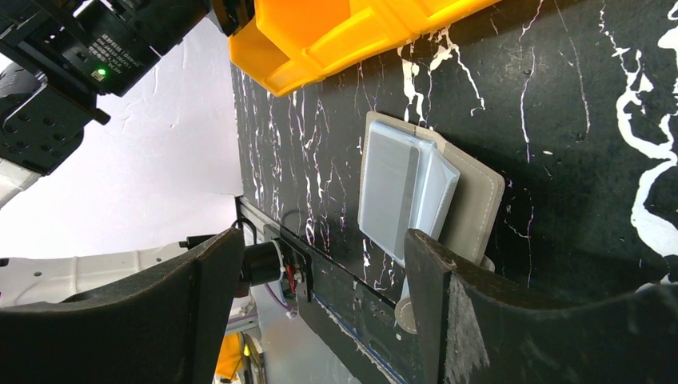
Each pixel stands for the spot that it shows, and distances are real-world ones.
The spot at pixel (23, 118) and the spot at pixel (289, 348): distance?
50.3 centimeters
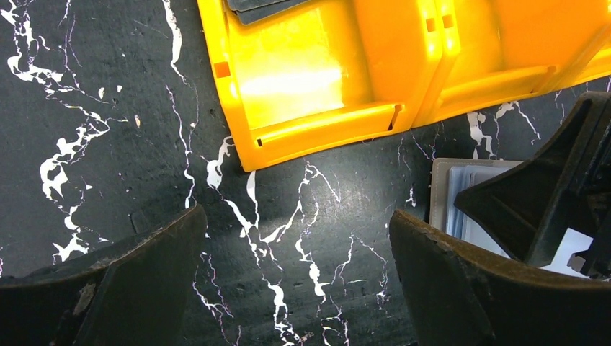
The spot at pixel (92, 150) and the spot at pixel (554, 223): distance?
28.9 centimeters
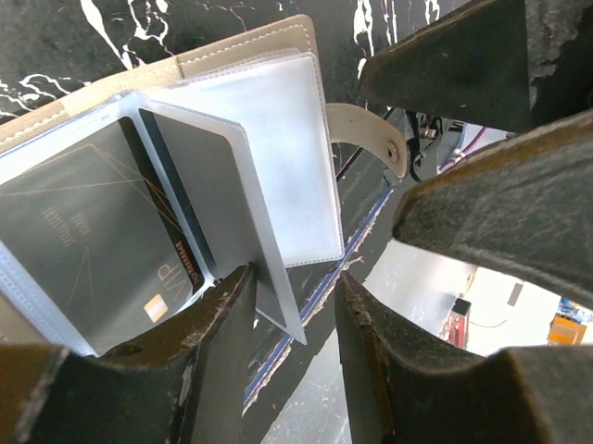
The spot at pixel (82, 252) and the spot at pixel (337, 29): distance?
18.5 centimeters
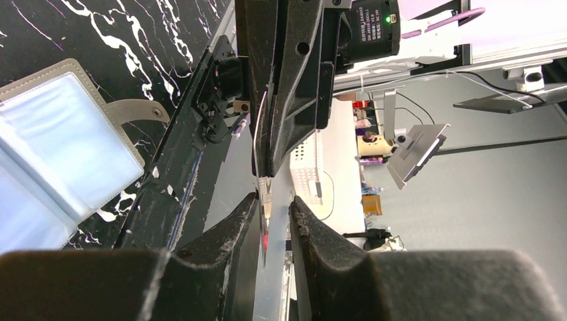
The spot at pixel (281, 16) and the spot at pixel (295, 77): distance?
4.3 centimeters
